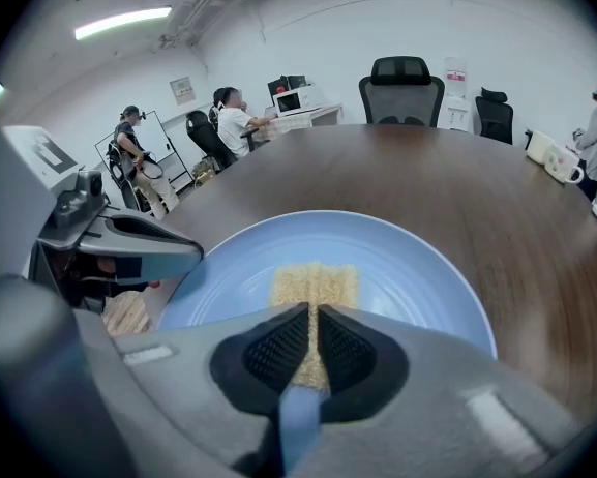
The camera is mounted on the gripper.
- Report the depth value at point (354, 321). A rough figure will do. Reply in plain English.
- About 77 mm.
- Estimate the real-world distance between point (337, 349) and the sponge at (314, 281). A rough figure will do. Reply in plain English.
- I'd say 52 mm.
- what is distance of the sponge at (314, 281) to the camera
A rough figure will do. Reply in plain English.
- Roughly 122 mm.
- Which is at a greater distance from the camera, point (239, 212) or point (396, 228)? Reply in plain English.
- Point (239, 212) is deeper.
